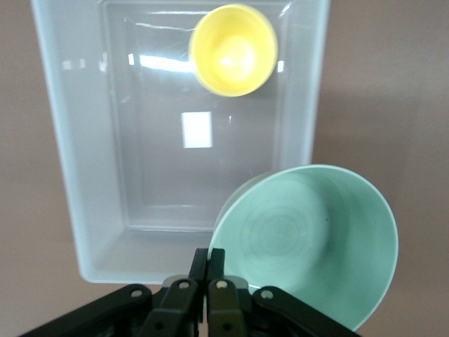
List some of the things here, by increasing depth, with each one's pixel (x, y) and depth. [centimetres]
1. yellow cup: [233, 48], 31.9 cm
2. clear plastic bin: [150, 157], 36.5 cm

